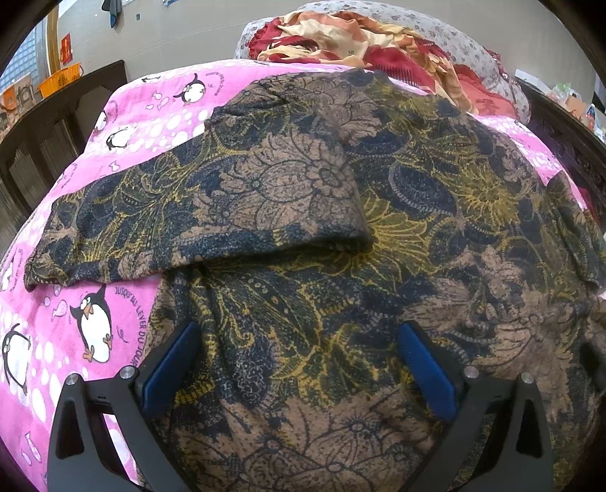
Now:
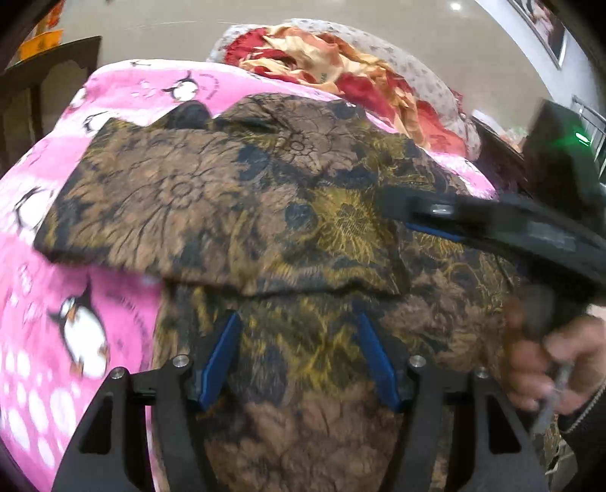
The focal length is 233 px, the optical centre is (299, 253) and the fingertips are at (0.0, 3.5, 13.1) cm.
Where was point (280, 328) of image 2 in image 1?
[274, 319]
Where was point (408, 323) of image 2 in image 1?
[435, 322]
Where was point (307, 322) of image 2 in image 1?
[302, 314]
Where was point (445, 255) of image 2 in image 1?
[498, 228]
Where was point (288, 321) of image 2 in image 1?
[284, 312]
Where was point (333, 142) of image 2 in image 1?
[352, 111]
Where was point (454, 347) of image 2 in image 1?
[498, 350]
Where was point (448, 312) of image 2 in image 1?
[499, 301]
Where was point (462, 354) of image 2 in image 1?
[508, 358]
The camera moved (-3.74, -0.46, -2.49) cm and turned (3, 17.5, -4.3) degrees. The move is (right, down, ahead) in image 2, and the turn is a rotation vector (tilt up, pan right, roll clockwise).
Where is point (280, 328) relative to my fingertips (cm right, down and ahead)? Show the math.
Match in image 1: (274, 319)
Lens distortion: small
Corrected for the turn = (274, 319) rotated by (-3, -17.5, 4.3) degrees = (190, 334)
Disparity in x = 190 - 280 = -90 px
Pixels from centre = 190 - 299 = -109 px
Depth = (focal length * move right - pixels from centre * move ahead) / disparity = (233 * (-3.74) - (-109) * (-2.49)) / (-90) = (-871.42 - 271.41) / (-90) = -1142.83 / (-90) = 12.7 cm
Right of the camera = (x - centre x) * depth / focal length = (280 - 299) * 12.7 / 233 = -1.0 cm
Down from the camera = (y - centre y) * depth / focal length = (328 - 253) * 12.7 / 233 = 4.1 cm
Offset = (right, down, depth) - fingertips = (-1.0, 4.1, 12.7) - (0.0, 3.5, 13.1) = (-1.0, 0.6, -0.4) cm
Between the fingers? yes
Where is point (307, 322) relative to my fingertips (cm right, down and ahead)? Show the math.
Match in image 1: (302, 314)
Lens distortion: small
Corrected for the turn = (302, 314) rotated by (-3, -17.5, 4.3) degrees = (223, 328)
Disparity in x = 223 - 307 = -84 px
Pixels from centre = 223 - 299 = -76 px
Depth = (focal length * move right - pixels from centre * move ahead) / disparity = (233 * (-3.74) - (-76) * (-2.49)) / (-84) = (-871.42 - 189.24) / (-84) = -1060.66 / (-84) = 12.6 cm
Right of the camera = (x - centre x) * depth / focal length = (307 - 299) * 12.6 / 233 = 0.4 cm
Down from the camera = (y - centre y) * depth / focal length = (322 - 253) * 12.6 / 233 = 3.7 cm
Offset = (right, down, depth) - fingertips = (0.4, 3.7, 12.6) - (0.0, 3.5, 13.1) = (0.4, 0.2, -0.5) cm
Between the fingers? yes
